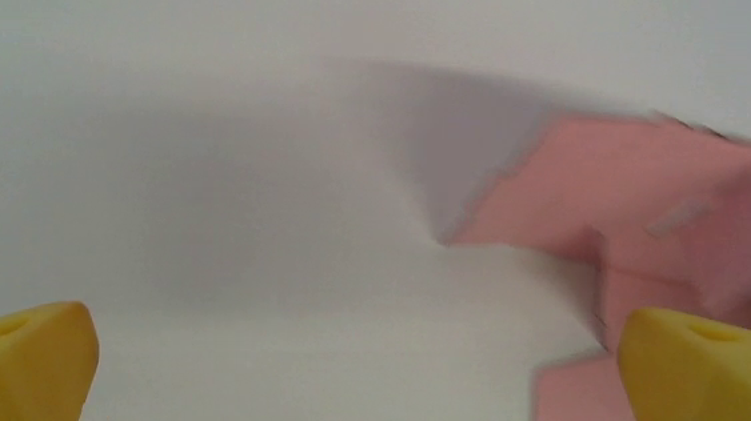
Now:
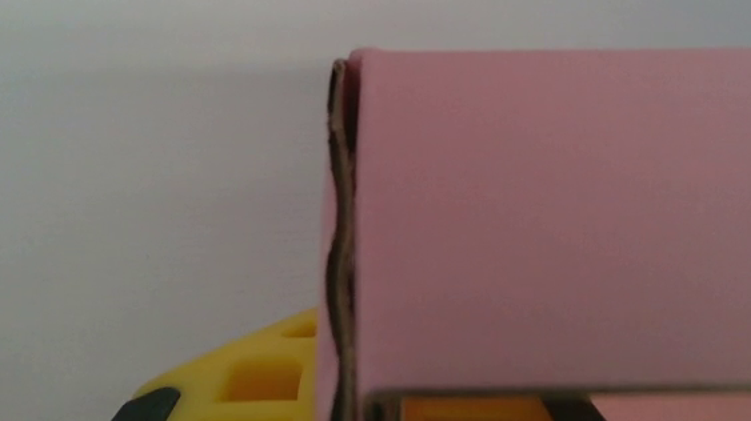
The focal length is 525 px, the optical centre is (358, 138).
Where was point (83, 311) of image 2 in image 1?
[283, 279]
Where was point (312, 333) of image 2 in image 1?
on the gripper
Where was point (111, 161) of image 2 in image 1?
[307, 133]
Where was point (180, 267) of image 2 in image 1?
[371, 250]
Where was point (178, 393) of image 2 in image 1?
on the gripper
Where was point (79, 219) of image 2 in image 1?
[279, 187]
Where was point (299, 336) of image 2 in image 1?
on the gripper
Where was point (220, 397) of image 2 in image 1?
on the gripper
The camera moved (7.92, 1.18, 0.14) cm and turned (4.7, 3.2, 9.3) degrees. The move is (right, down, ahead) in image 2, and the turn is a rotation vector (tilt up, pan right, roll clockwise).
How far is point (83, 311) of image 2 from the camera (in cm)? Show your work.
Same point in image 1: (283, 279)
Lens distortion: small
Without the rotation = (283, 279) rotated by (-4.7, -3.2, -9.3) degrees = (279, 341)
Parallax in x = 279 - 83 = 196 px
Pixels from centre = 279 - 358 = -79 px
Depth = (focal length * move right - pixels from centre * move ahead) / parallax = (525 * 7.92 - (-79) * 0.14) / 196 = (4158 - (-11.06)) / 196 = 4169.06 / 196 = 21.3 cm
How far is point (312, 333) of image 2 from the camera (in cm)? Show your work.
Same point in image 1: it moves with the camera, so can't triangulate
Depth: about 8.1 cm
